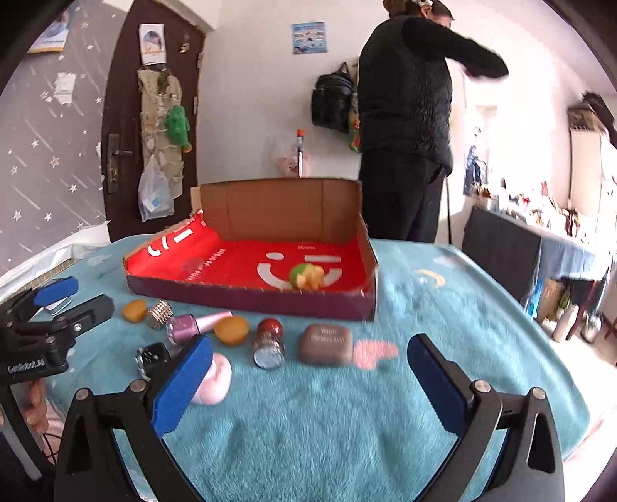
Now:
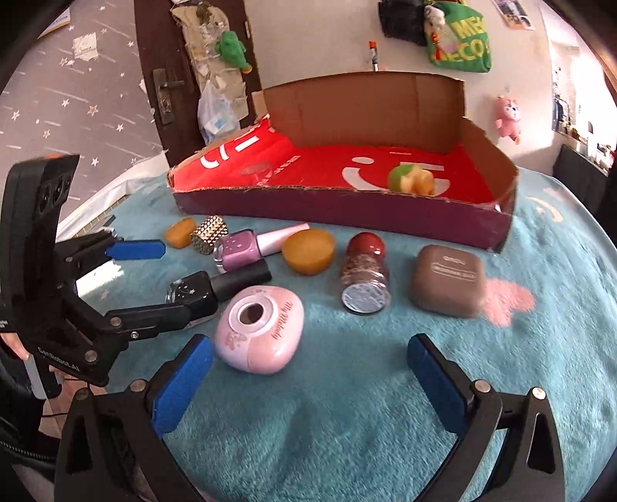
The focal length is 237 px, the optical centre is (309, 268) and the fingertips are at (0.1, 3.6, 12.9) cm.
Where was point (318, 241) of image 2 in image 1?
[238, 324]
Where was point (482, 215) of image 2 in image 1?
[352, 299]
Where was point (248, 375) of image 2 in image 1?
[200, 406]
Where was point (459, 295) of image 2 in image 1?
[330, 355]
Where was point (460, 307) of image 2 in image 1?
[332, 362]
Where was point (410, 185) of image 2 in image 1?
[304, 282]
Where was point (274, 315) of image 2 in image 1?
[213, 368]
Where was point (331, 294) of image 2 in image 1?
[248, 357]
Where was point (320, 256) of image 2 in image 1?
[239, 334]
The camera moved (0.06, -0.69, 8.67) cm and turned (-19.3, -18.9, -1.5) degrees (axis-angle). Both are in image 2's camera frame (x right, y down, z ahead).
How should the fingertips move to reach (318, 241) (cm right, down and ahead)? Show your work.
Same point in image 1: (238, 324)
Lens distortion: small
Corrected for the turn = (238, 324) rotated by (19.3, 18.9, 1.5) degrees = (319, 241)
Disparity in x = 319 - 318 = 1 px, too small to triangulate
Estimated depth ≈ 16.4 cm
Right of the camera = (x - centre x) · depth / focal length = (318 - 309) · 16.4 / 237 = 0.6 cm
Down from the camera = (y - centre y) · depth / focal length = (241 - 268) · 16.4 / 237 = -1.9 cm
Offset = (right, down, depth) - fingertips = (0.6, -1.9, 16.4) - (0.1, 3.6, 12.9) = (0.5, -5.5, 3.5) cm
Would closing now pinch that exact spot? no
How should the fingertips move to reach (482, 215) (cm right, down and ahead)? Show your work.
Same point in image 1: (352, 299)
Lens distortion: too large to triangulate
Estimated depth ≈ 13.0 cm
Right of the camera ≈ 12.1 cm
Down from the camera ≈ -3.7 cm
Offset = (right, down, depth) - fingertips = (12.1, -3.7, 13.0) - (0.1, 3.6, 12.9) = (12.0, -7.3, 0.1) cm
Would closing now pinch that exact spot? no
